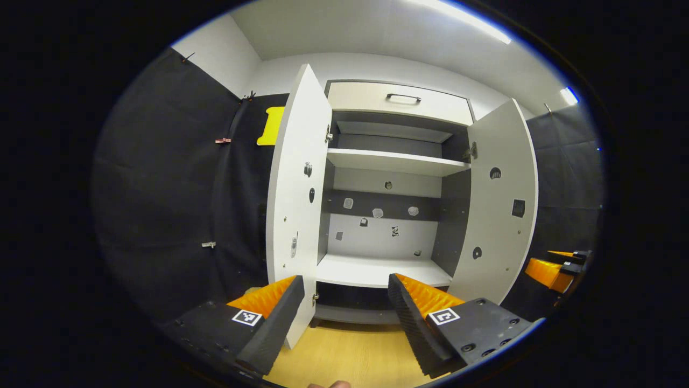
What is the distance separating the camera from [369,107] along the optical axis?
479 mm

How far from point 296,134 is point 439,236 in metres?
0.723

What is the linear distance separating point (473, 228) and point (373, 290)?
0.476 m

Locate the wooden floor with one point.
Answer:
(350, 356)

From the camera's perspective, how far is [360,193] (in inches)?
30.62

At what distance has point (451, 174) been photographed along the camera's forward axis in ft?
1.980

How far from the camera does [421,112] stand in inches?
17.97

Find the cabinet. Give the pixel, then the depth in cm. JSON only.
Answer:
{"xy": [385, 215], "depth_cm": 75.8}

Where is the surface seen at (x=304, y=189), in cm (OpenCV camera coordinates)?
(-8.4, -1.6, 36.7)

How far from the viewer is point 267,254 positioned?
251 millimetres

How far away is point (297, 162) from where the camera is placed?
31.2 centimetres

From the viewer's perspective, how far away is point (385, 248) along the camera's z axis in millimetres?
753

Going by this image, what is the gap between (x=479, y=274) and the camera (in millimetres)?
305

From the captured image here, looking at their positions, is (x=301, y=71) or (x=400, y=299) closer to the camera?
(x=400, y=299)

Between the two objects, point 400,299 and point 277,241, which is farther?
point 277,241

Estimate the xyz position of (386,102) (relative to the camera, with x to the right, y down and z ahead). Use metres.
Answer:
(0.142, -0.349, 0.475)

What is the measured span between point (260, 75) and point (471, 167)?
64.28 inches

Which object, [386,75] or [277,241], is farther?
[386,75]

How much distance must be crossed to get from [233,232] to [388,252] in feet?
2.895
